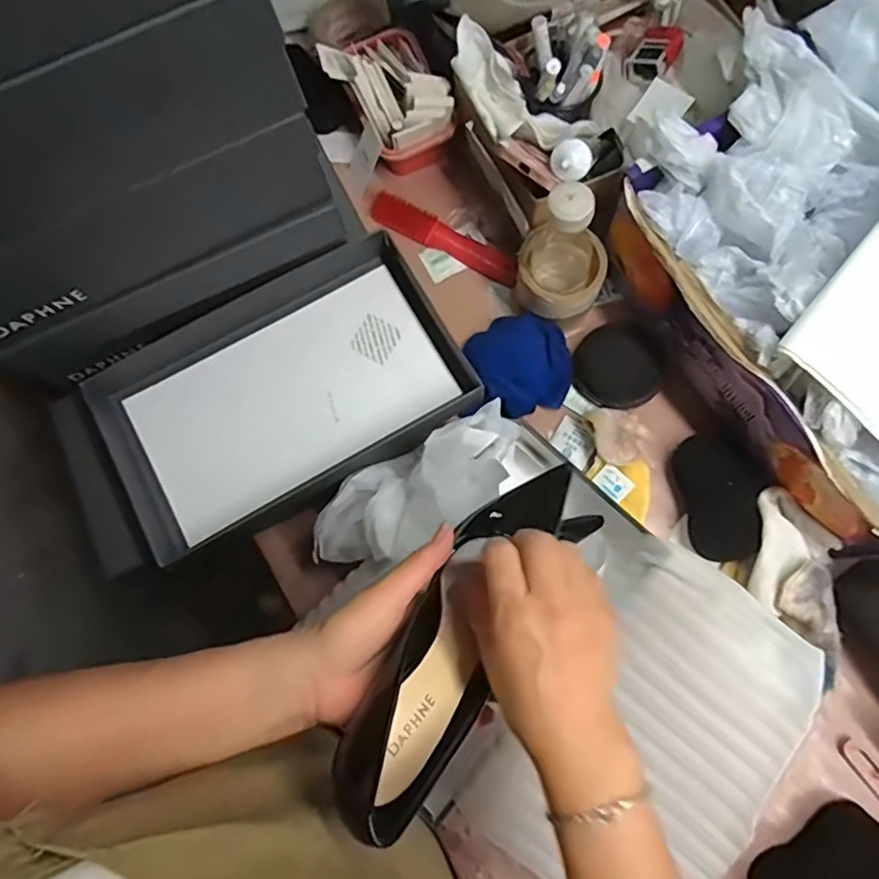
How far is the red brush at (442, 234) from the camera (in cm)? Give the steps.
Edges: (371, 202), (516, 274)
Physical size across the line of sight ≈ 18.9 cm
Apparent size = √((516 − 371)² + (274 − 202)²) = 162 px
Focal length ≈ 610 px
Distance = focal length × physical size / apparent size = 610 × 18.9 / 162 = 71.2 cm
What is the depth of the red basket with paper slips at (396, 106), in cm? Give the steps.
Edges: (365, 38), (430, 164)
Physical size across the line of sight ≈ 16.3 cm
Apparent size = √((430 − 365)² + (164 − 38)²) = 142 px
Distance = focal length × physical size / apparent size = 610 × 16.3 / 142 = 70.0 cm
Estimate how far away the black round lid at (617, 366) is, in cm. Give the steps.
Edges: (572, 365), (661, 365)
Physical size across the line of sight ≈ 9.4 cm
Apparent size = 661 − 572 = 89 px
Distance = focal length × physical size / apparent size = 610 × 9.4 / 89 = 64.4 cm
